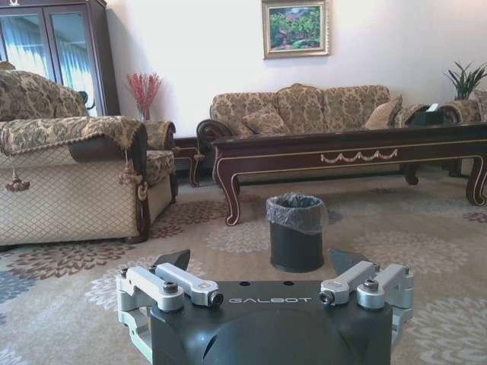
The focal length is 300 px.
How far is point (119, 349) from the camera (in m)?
0.82
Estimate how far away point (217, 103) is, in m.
3.38
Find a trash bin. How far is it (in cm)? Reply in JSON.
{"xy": [297, 216], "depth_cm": 112.3}
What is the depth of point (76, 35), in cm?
312.3
